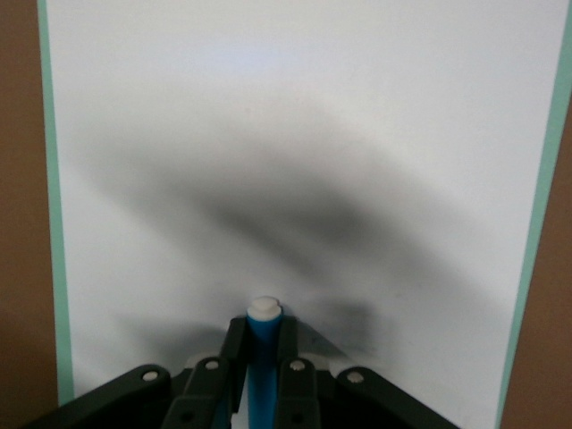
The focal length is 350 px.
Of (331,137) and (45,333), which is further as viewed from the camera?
(45,333)

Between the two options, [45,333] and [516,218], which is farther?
[45,333]

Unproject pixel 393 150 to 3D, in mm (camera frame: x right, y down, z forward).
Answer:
(45, -28, 147)

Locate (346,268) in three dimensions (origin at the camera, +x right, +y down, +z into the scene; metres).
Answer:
(0.026, 0.024, 0.157)

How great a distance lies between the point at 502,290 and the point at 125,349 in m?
0.182

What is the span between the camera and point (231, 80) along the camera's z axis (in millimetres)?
146

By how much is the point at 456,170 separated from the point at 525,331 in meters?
0.083

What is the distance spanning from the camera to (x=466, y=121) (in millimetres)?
143

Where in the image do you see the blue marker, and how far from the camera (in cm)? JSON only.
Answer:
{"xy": [263, 357], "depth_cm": 15.0}

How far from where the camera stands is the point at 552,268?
0.153 m

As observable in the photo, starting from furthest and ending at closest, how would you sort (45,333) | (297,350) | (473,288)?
(45,333) → (473,288) → (297,350)

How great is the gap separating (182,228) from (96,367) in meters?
0.089

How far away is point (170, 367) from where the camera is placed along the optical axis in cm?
17.2

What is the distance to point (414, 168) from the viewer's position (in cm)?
14.8

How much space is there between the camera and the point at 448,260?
0.503ft

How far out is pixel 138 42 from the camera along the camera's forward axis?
0.146 metres

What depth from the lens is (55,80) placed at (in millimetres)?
152

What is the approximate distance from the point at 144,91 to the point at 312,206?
0.089 metres
